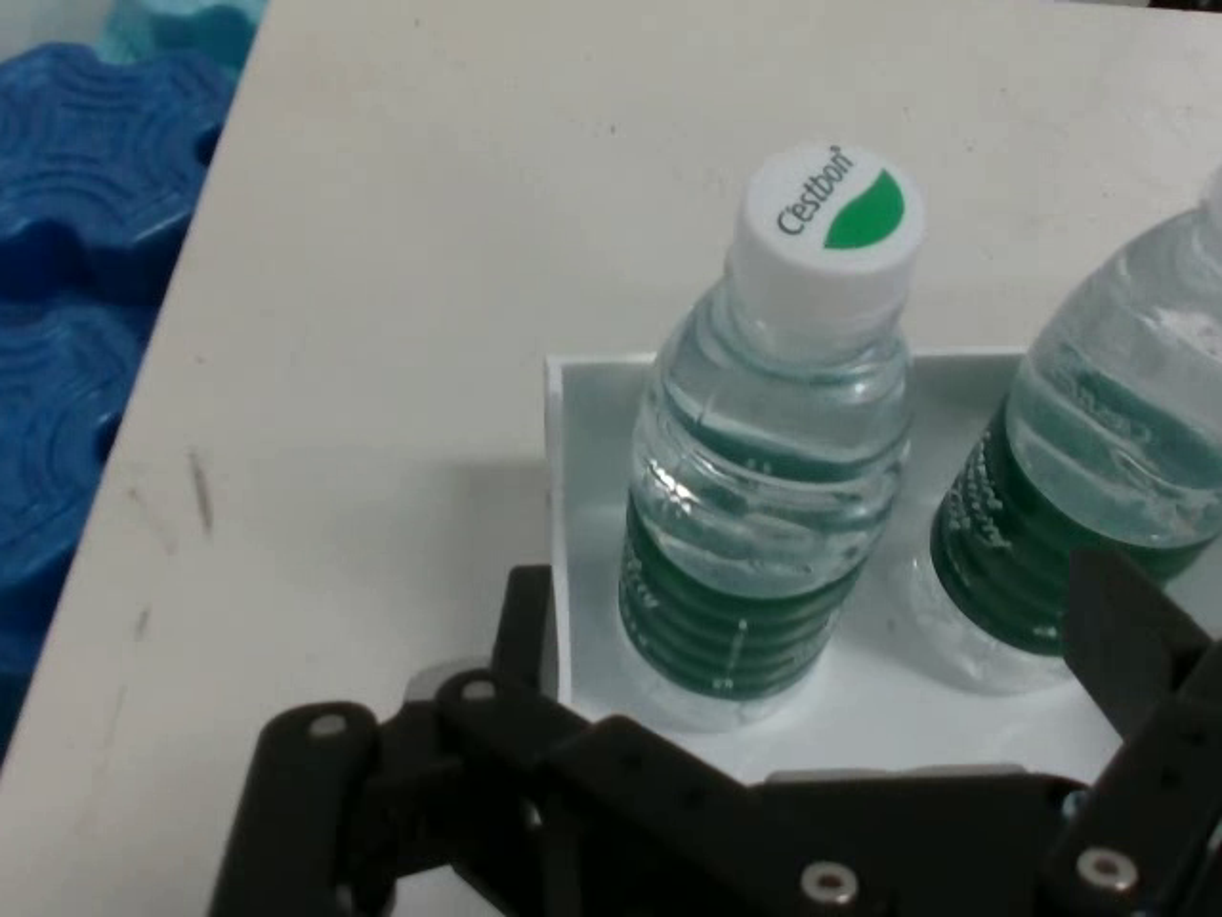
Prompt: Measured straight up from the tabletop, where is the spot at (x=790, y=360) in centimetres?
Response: 16.1

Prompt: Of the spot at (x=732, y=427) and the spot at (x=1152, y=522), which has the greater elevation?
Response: spot at (x=732, y=427)

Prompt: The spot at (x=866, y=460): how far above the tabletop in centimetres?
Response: 13.7

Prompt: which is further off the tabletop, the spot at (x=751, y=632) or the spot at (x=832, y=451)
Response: spot at (x=832, y=451)

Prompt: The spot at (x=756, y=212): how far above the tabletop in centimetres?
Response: 18.6

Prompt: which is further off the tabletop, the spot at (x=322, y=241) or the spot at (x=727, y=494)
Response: spot at (x=727, y=494)

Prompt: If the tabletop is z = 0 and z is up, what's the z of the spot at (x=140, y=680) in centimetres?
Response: 0.0

